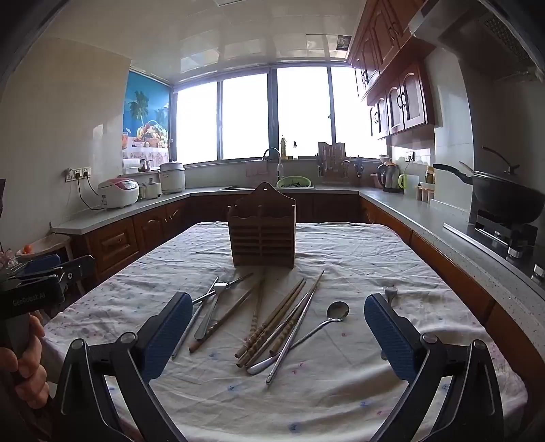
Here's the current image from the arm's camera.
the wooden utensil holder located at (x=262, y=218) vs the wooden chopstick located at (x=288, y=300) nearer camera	wooden chopstick
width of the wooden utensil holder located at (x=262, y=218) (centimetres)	14.5
